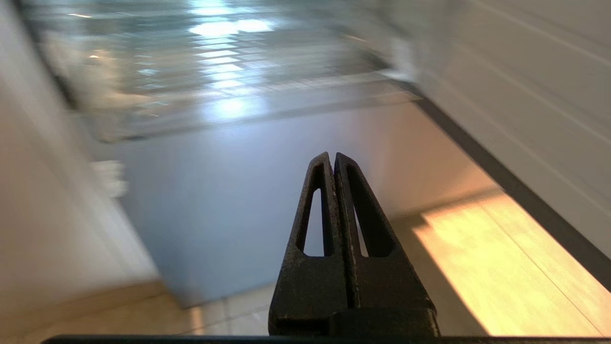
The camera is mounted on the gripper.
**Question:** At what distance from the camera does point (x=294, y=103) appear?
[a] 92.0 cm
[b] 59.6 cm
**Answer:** b

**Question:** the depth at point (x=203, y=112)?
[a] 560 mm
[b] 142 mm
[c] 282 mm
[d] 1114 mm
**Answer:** a

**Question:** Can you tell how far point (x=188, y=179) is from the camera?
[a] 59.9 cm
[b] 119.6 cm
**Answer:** a

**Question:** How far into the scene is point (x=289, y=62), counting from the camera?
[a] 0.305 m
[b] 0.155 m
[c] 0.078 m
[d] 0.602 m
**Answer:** d

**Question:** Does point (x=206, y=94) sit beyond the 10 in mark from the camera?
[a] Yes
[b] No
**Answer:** a

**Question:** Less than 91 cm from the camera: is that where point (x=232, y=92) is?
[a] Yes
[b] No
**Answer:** a

